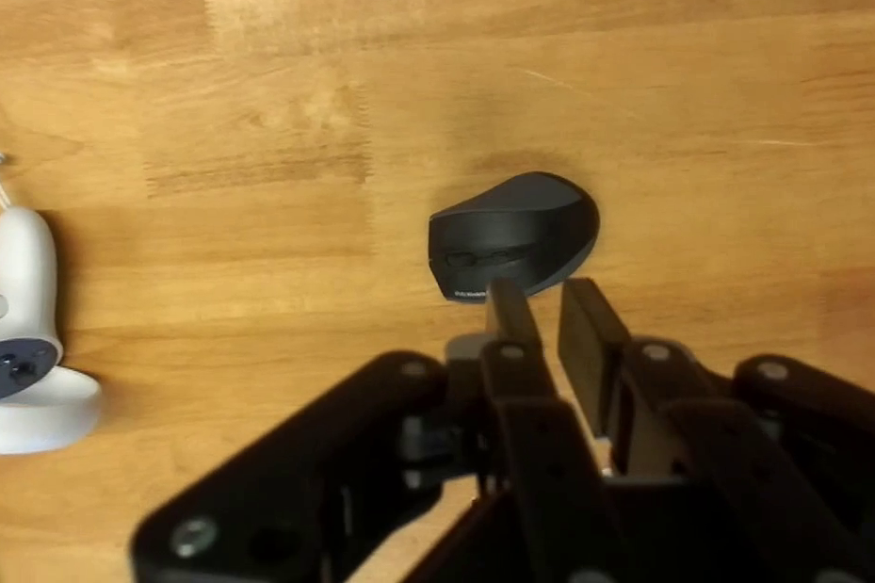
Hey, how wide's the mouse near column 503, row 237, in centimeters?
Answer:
6.7 centimeters.
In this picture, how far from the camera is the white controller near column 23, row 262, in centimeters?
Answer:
40.2 centimeters.
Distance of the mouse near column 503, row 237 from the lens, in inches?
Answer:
15.4 inches.
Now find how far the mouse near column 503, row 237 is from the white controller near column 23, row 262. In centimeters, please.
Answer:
27.8 centimeters.
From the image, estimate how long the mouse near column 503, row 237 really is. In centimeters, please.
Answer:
10.3 centimeters.
